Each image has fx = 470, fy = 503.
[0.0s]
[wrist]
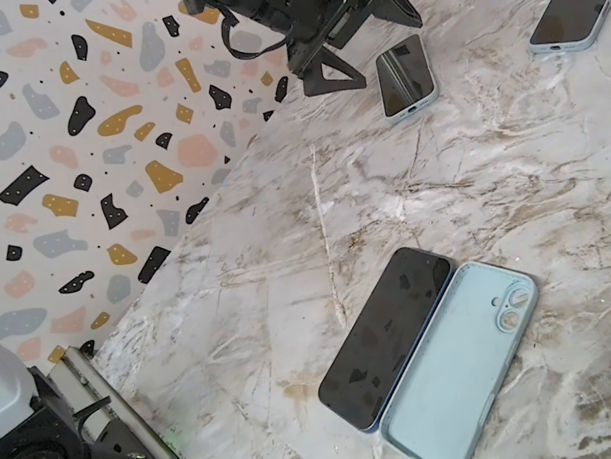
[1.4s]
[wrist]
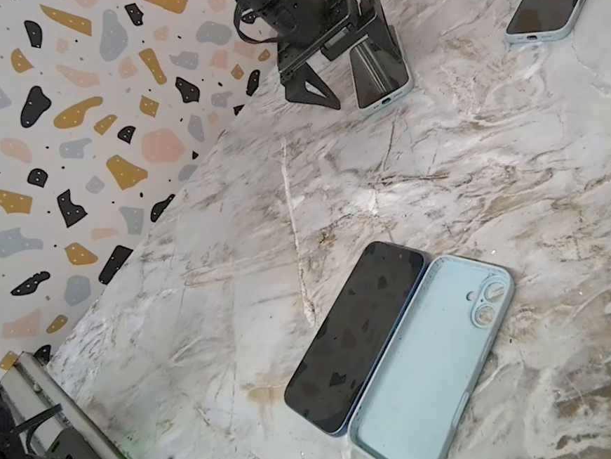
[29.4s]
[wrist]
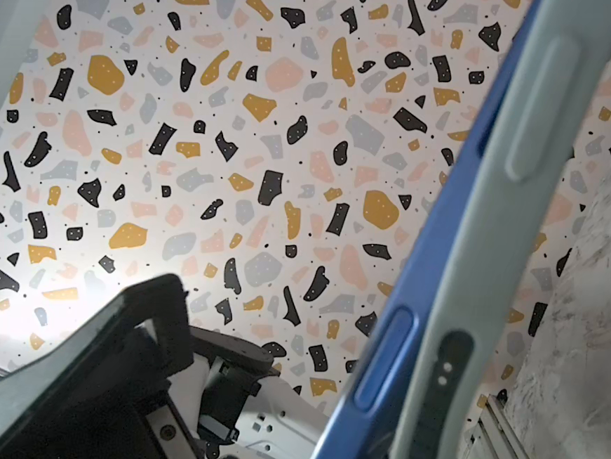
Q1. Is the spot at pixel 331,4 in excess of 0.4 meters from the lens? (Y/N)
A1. Y

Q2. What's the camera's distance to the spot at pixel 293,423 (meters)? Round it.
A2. 0.50 meters

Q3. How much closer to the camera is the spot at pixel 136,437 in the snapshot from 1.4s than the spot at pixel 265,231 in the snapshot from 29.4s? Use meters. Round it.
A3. 0.34 meters

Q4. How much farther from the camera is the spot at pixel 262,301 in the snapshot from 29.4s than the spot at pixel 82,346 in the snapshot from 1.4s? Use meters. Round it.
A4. 0.18 meters

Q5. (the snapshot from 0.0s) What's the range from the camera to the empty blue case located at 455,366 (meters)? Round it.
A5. 0.34 meters

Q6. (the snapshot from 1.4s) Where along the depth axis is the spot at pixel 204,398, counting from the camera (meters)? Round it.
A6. 0.46 meters

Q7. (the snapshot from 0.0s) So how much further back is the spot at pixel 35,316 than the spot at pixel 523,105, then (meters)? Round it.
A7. 0.28 meters

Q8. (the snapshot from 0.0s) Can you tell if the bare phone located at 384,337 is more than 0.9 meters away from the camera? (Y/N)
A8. N

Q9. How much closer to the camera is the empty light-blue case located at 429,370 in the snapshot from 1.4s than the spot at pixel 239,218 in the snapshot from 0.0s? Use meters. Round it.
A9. 0.35 meters

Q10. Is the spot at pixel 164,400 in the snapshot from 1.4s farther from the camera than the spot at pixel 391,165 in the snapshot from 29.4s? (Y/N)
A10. N

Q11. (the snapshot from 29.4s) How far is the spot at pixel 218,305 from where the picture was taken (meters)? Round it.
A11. 0.84 meters

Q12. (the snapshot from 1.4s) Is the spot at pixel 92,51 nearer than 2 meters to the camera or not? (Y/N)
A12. Y

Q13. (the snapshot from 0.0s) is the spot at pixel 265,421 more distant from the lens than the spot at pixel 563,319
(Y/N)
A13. Y

